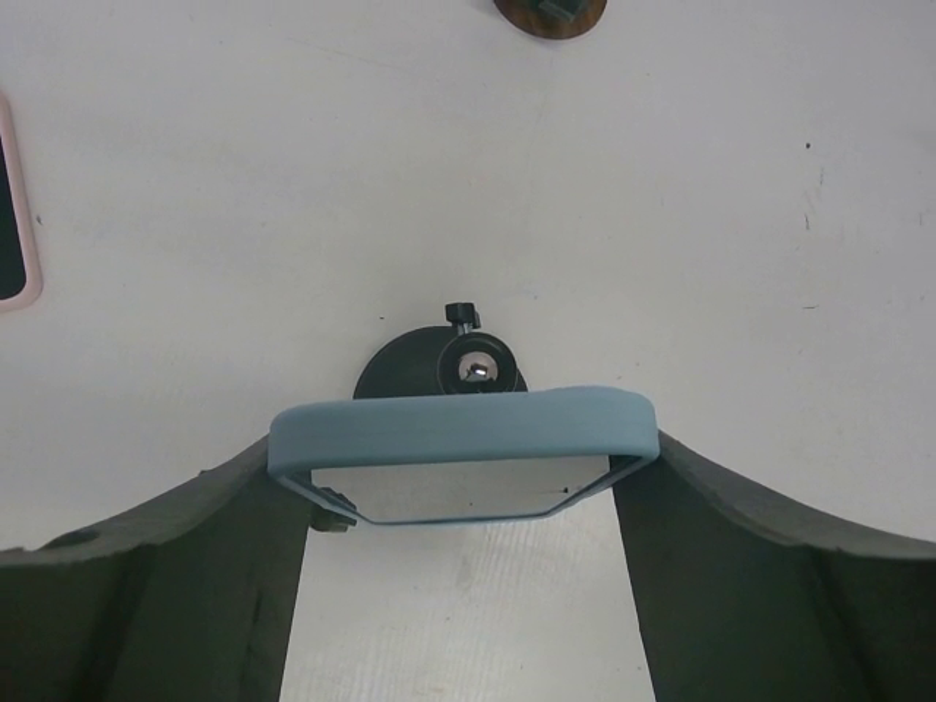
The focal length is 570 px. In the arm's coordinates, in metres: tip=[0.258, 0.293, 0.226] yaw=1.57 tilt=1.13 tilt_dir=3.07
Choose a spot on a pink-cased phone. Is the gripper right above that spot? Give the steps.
Pink-cased phone: pixel (27, 293)
Going straight down, the gripper lands at: (464, 425)
Error right in the picture ≈ -0.237 m
Error up in the picture ≈ 0.099 m
Picture right, in the arm's axes = (cos(yaw), sin(yaw)) = (cos(1.57), sin(1.57)) = (0.001, 1.000)
Picture up, in the arm's axes = (-sin(yaw), cos(yaw)) = (-1.000, 0.001)
Move = error right * picture right + error up * picture up = -0.237 * (0.001, 1.000) + 0.099 * (-1.000, 0.001) = (-0.099, -0.237) m
Target = tip + move = (0.258, 0.293) + (-0.099, -0.237) = (0.159, 0.056) m
Distance to move = sqrt((-0.099)^2 + (-0.237)^2) = 0.257 m
Lined up (within 0.02 m)? 0.257 >= 0.02, so no
